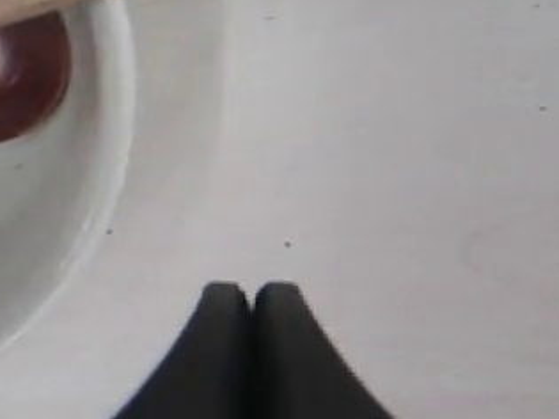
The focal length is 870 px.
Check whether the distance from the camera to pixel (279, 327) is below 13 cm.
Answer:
Yes
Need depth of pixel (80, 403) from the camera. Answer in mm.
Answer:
Roughly 240 mm.
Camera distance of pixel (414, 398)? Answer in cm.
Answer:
That's 24 cm.
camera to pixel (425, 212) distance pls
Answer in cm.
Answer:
Roughly 23 cm.
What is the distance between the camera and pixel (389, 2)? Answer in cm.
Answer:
Its depth is about 22 cm.
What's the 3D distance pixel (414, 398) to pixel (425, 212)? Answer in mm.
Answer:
Roughly 51 mm in a straight line.
